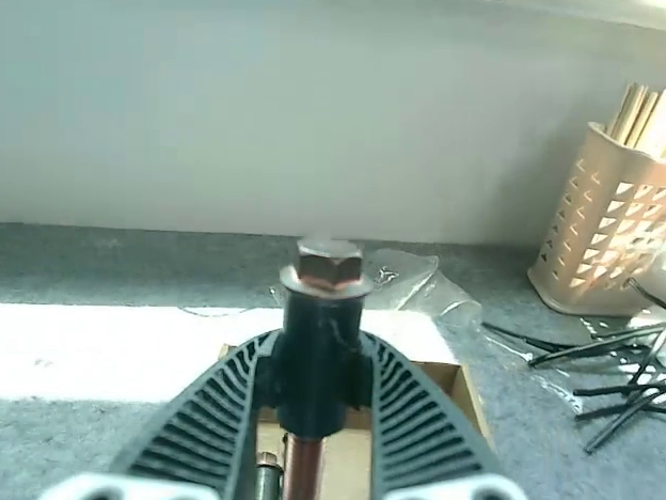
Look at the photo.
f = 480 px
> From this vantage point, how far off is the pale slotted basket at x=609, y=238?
Approximately 0.40 metres
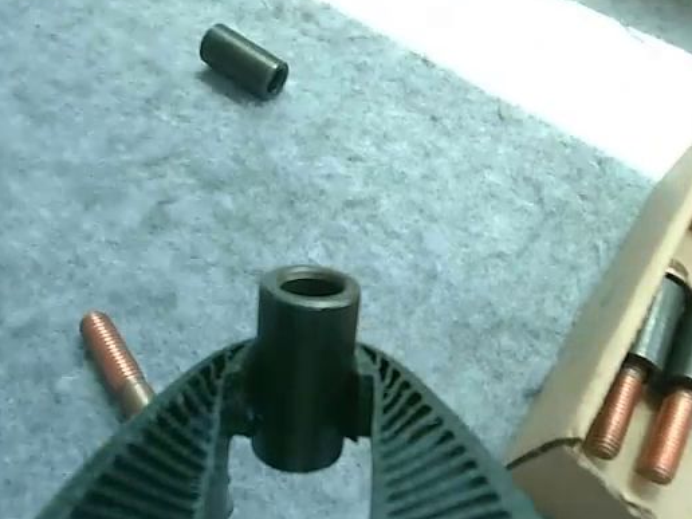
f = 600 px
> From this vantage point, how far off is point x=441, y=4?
Approximately 0.30 metres
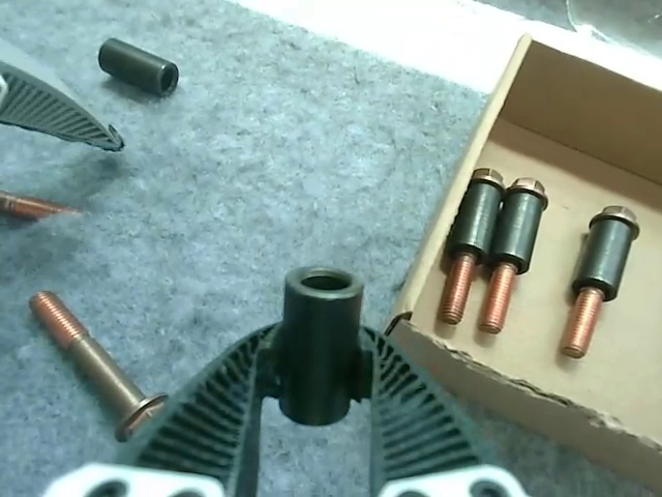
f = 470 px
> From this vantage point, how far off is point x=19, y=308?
Approximately 0.18 metres
